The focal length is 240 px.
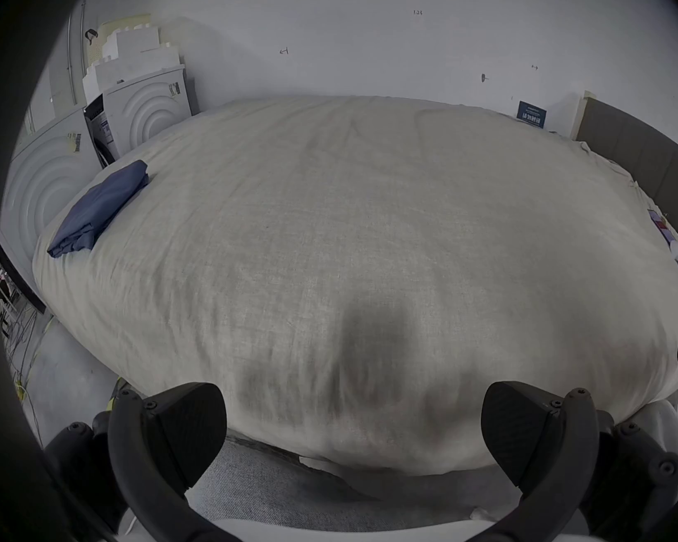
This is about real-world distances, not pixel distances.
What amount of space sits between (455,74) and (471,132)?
2.397 feet

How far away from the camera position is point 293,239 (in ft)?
0.63

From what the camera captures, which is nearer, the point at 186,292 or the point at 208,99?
the point at 186,292

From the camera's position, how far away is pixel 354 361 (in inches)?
5.07

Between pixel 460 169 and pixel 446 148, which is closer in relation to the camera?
pixel 460 169

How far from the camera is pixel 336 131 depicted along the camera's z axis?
14.81 inches

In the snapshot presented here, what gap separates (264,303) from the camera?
6.05 inches

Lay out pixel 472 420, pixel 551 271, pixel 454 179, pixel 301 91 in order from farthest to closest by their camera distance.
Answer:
1. pixel 301 91
2. pixel 454 179
3. pixel 551 271
4. pixel 472 420

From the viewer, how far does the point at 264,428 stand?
0.427 ft

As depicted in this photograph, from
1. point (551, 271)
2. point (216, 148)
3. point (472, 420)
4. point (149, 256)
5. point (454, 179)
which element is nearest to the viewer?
point (472, 420)

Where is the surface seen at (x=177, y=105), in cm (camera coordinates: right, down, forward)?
(-90.4, -89.5, 86.6)

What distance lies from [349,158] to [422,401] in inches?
11.47

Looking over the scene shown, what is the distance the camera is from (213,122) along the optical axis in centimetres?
58.3

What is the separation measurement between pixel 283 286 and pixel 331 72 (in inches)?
47.69

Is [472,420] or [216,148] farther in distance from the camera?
[216,148]

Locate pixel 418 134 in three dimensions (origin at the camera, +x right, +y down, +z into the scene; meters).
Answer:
(0.143, -0.254, 0.370)

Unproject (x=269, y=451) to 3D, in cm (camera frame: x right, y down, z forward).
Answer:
(-5.7, 14.1, 14.4)

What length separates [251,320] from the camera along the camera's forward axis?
147 mm

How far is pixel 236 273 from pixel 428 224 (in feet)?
0.55

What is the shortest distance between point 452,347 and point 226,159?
398 mm

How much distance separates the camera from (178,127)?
68.8 centimetres

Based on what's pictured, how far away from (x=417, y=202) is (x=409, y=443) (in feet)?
0.69

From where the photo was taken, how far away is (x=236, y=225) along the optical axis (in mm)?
208
